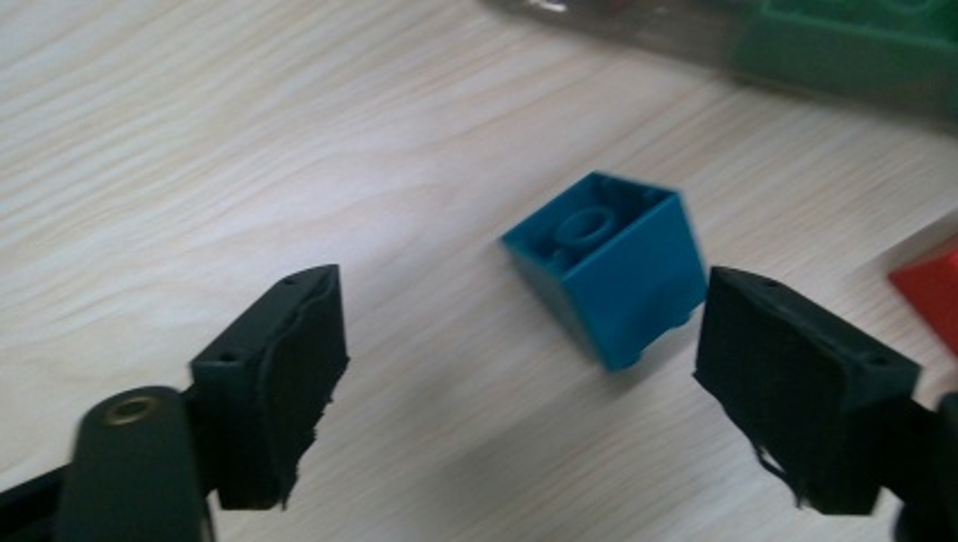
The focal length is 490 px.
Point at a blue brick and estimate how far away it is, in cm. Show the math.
Pixel: (604, 254)
Edge pixels: (565, 192), (673, 326)
Size in the image = √((673 − 565)² + (326 − 192)²) = 172 px
Actual size ≈ 3.9 cm
Distance from the camera = focal length × actual size ÷ size in the image = 490 × 3.9 ÷ 172 = 11.1 cm
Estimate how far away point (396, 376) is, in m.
0.125
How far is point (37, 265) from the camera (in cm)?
13.9
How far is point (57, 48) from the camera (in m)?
0.160
